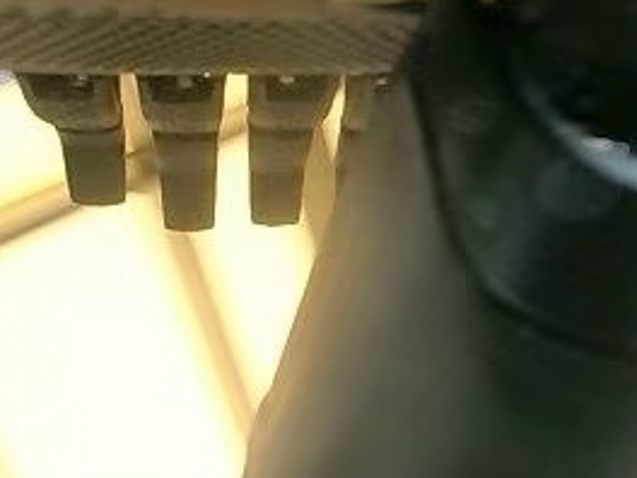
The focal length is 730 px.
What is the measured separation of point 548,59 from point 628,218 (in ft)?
0.045

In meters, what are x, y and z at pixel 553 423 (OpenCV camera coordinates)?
(0.017, 0.013, 0.053)

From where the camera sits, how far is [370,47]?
77 mm

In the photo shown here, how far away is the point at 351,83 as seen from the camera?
9.9 cm

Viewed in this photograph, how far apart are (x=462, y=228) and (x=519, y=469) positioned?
20 mm

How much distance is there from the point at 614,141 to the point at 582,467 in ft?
0.079

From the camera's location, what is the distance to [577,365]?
1.98 inches

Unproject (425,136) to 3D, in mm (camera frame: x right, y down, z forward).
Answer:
(8, -7, 53)

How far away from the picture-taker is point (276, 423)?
7.1 cm

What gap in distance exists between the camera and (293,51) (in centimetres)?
8.0

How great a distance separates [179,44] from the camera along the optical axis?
7.8 centimetres

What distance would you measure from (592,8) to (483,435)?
3.2cm

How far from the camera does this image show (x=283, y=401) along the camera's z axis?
0.232 feet

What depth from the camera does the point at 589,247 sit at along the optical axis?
48mm

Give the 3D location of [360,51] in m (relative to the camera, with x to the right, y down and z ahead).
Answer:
(0.004, -0.019, 0.079)

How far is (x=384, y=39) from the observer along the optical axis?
0.076 m
